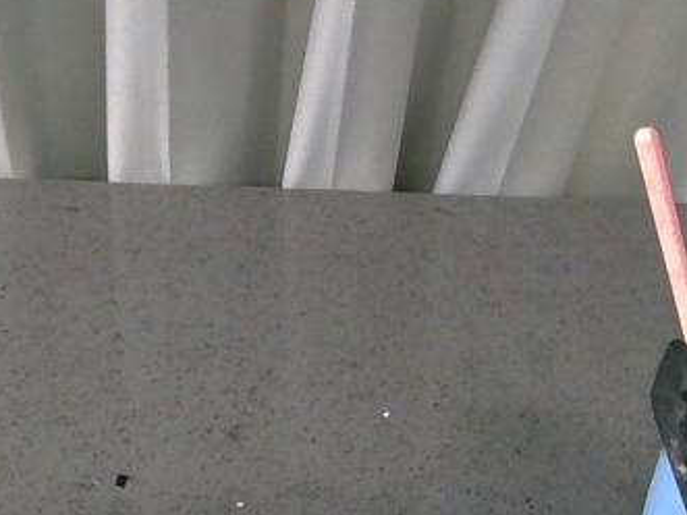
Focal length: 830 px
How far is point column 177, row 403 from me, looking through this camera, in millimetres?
449
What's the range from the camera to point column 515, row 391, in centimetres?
49.2
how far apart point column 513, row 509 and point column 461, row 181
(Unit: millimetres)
294
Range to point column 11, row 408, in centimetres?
43.0
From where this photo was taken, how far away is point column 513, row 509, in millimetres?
425
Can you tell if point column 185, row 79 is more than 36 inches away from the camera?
no
